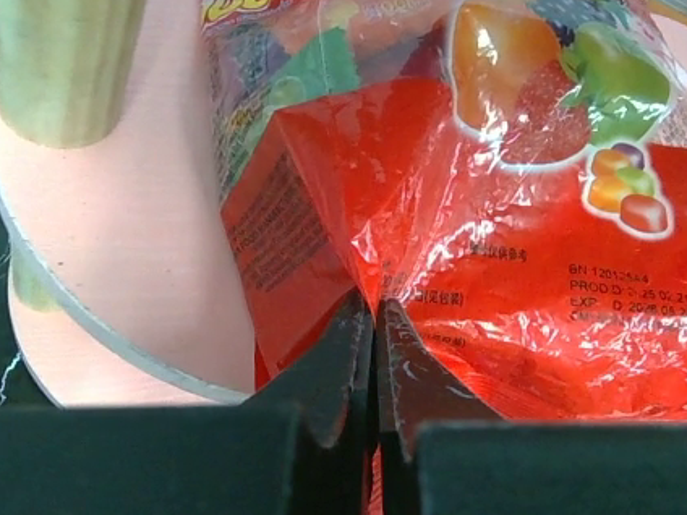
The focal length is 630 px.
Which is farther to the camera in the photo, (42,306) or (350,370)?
(42,306)

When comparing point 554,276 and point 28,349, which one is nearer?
point 554,276

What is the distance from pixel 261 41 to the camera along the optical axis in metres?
0.168

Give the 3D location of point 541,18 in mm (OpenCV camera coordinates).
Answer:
(52, -63, 160)

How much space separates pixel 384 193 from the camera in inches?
5.29

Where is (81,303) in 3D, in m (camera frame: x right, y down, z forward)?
(-0.063, 0.011, 0.157)

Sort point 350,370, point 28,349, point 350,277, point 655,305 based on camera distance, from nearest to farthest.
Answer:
point 350,370 → point 350,277 → point 655,305 → point 28,349

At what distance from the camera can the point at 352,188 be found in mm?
133

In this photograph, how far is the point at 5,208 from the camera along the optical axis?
6.28 inches

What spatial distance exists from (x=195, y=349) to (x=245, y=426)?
129 millimetres

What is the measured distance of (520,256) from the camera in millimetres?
147

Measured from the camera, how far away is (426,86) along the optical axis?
0.465 feet

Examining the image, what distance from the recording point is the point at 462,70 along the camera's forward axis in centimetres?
14.5

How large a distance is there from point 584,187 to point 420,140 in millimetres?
47

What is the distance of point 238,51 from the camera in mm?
176

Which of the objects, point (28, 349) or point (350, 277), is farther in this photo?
point (28, 349)

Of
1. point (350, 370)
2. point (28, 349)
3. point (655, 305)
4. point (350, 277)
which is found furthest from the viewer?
point (28, 349)

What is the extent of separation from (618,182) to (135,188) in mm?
127

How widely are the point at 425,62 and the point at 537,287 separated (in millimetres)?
59

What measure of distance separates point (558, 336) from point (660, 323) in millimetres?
29

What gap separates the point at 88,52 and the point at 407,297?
0.086m

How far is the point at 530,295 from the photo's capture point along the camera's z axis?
146 millimetres

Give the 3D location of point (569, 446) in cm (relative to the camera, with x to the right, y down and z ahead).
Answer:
(1.4, 1.1, 3.7)
